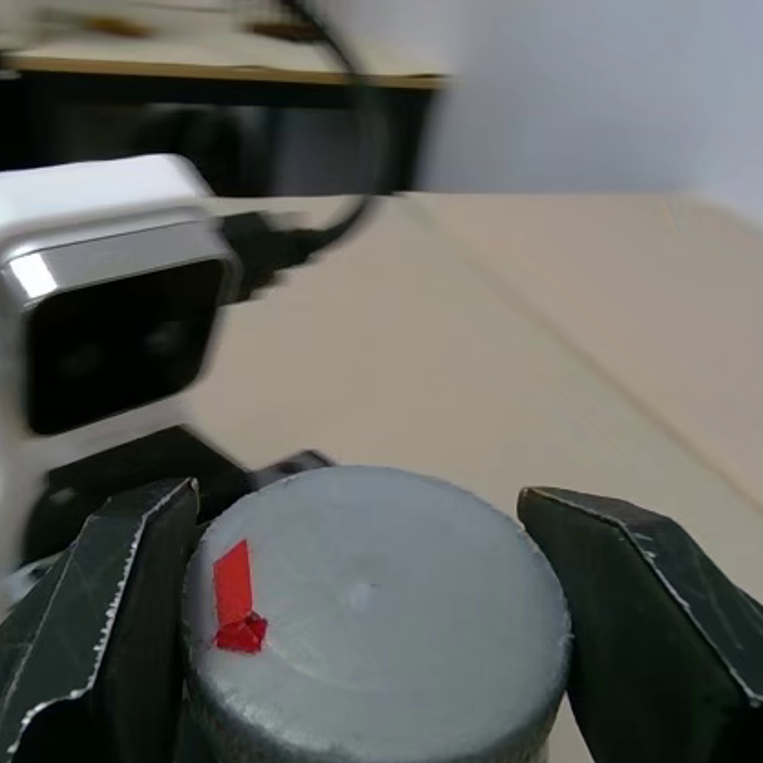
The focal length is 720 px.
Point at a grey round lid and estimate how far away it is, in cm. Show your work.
Position in the image: (398, 689)
Opposite edges: (187, 642), (568, 642)
Span in the image = 568 - 187 = 381 px
Physical span ≈ 4.2 cm
Depth = focal length × physical span / span in the image = 720 × 4.2 / 381 = 7.9 cm
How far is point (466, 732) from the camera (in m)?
0.070
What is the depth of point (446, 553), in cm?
8.7
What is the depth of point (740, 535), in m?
0.332
